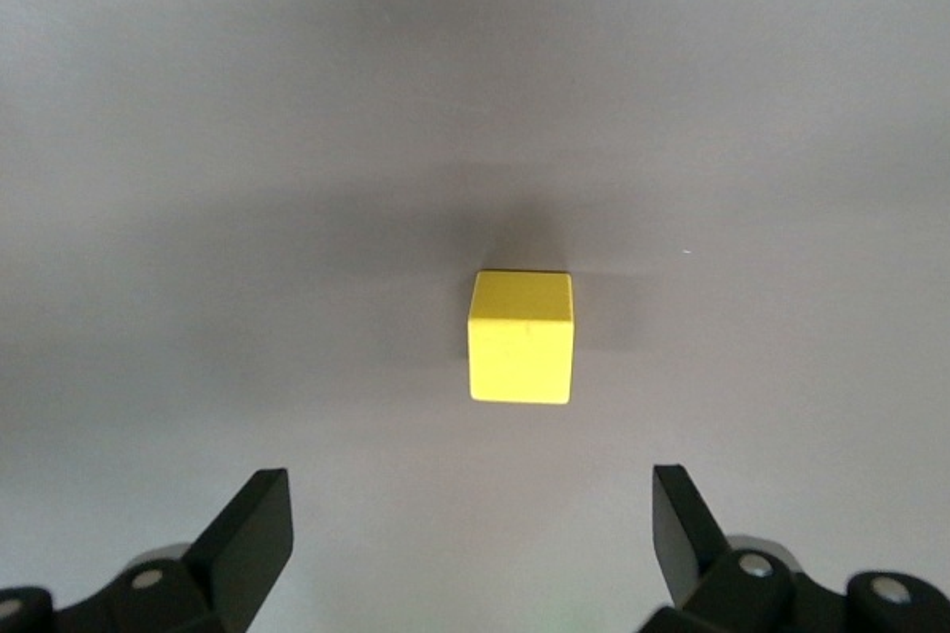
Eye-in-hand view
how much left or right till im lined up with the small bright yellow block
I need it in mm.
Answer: Right by 16 mm.
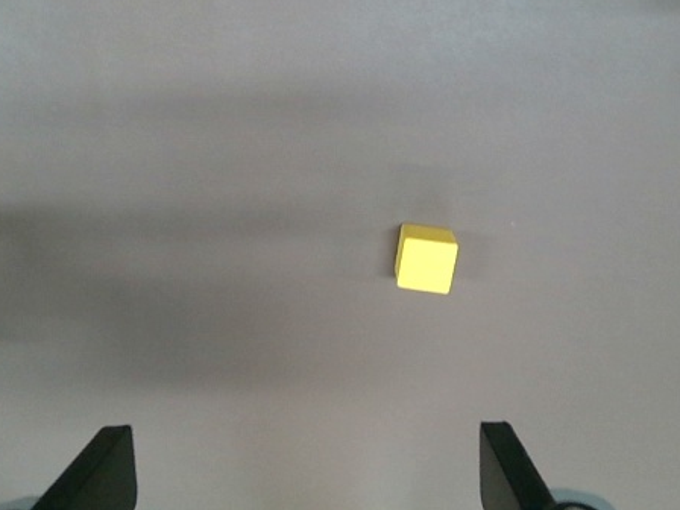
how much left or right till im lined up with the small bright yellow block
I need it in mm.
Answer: Right by 90 mm.
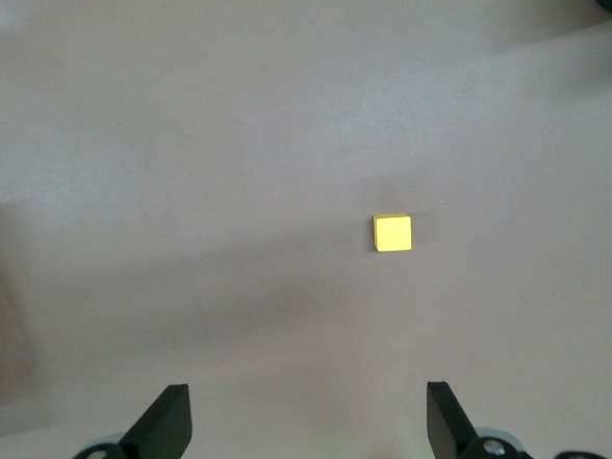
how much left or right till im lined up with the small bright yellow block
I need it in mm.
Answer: Right by 97 mm.
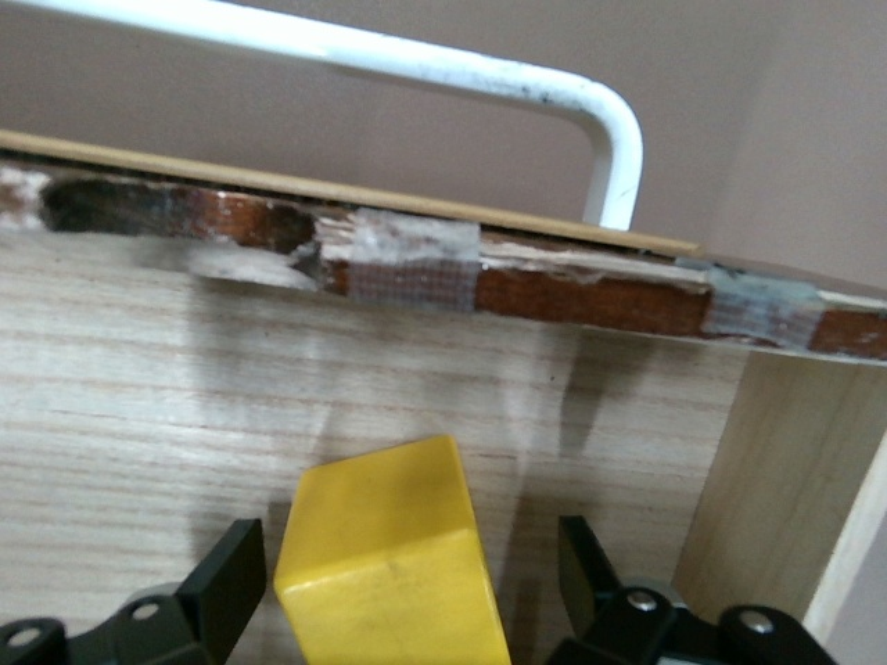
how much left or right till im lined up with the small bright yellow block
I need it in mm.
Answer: Left by 5 mm.
